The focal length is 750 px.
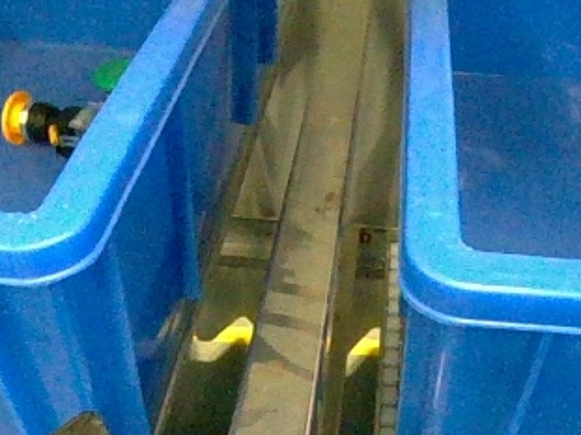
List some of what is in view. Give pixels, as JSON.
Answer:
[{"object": "green cap", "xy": [111, 73]}]

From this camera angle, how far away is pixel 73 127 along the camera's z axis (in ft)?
1.773

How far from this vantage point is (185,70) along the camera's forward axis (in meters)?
0.320

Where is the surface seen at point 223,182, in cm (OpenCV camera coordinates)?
(-4.2, -2.2, 47.8)

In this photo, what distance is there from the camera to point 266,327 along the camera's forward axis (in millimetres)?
378

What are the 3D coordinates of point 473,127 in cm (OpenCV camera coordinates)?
(14.9, -7.2, 60.5)

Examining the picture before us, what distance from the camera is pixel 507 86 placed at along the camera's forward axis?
660 millimetres

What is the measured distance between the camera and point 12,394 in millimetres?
269

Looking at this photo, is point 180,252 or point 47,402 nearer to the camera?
point 47,402

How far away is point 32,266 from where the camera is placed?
0.222 meters

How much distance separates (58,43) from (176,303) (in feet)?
1.274

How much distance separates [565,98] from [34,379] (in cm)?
52.2

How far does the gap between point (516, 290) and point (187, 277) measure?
0.223m

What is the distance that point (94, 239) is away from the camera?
0.230 metres

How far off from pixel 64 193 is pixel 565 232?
0.370 meters

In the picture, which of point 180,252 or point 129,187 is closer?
point 129,187

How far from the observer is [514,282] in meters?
0.201
